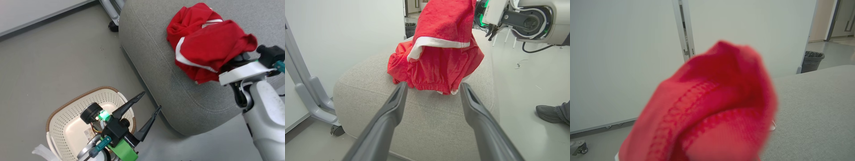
**Question:** Tell me if the seat @ x=433, y=127 is nearer to the camera than 500 mm. Write 1 for yes and 0 for no.
**Answer:** 1

**Question:** Estimate how far from the lens the surface at x=443, y=10 is. Answer in mm. Digits only.
**Answer:** 199

**Question:** How far from the camera would you say the surface at x=299, y=10 is? Answer in mm. Digits only.
**Answer:** 522

**Question:** Quick one: depth of the surface at x=526, y=94? Answer in mm. Digits only.
**Answer:** 935

**Question:** Which of these is closer to the viewer: the surface at x=312, y=11 or the surface at x=432, y=94?
**Answer:** surface at x=432, y=94

**Question:** If I'm looking through this camera, how far away is the surface at x=504, y=108? Answer in mm. Digits only.
**Answer:** 811

